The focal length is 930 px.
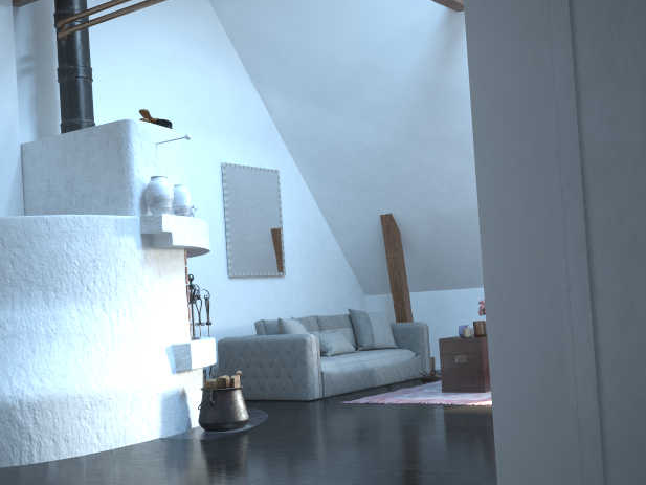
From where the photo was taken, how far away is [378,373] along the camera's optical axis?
943cm

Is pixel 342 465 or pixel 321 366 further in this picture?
pixel 321 366

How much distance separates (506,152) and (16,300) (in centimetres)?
396

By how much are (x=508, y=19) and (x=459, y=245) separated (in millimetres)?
7621

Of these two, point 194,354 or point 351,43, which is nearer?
point 194,354

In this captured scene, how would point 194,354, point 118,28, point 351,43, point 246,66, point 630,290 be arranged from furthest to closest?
point 246,66 → point 351,43 → point 118,28 → point 194,354 → point 630,290

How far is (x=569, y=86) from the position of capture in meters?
2.68

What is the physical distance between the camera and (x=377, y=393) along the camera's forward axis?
878 cm

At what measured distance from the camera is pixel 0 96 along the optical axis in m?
7.22

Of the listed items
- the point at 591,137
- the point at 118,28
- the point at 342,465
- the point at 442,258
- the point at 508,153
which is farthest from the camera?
the point at 442,258

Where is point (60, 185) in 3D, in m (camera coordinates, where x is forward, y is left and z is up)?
(7.08, 2.02, 0.44)

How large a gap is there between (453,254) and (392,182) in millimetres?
1134

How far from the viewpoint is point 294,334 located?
859cm

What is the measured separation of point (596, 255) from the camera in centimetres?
258

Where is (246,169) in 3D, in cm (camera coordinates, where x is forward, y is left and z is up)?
(998, 82, 78)

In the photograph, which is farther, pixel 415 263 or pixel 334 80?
pixel 415 263

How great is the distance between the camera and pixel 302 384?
27.7ft

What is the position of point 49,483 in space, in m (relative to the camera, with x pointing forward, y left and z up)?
(4.90, 1.48, -1.30)

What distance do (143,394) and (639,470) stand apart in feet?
14.8

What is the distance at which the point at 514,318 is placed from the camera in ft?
10.4

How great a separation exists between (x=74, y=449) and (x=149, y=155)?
7.37ft

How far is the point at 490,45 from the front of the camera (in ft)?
10.8

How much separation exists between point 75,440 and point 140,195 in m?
1.86
